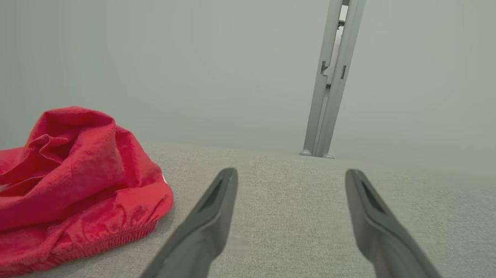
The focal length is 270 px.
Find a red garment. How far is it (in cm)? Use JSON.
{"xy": [40, 193], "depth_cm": 20.0}
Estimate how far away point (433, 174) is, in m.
0.505
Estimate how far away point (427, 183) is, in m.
0.464
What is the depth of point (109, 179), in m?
0.257
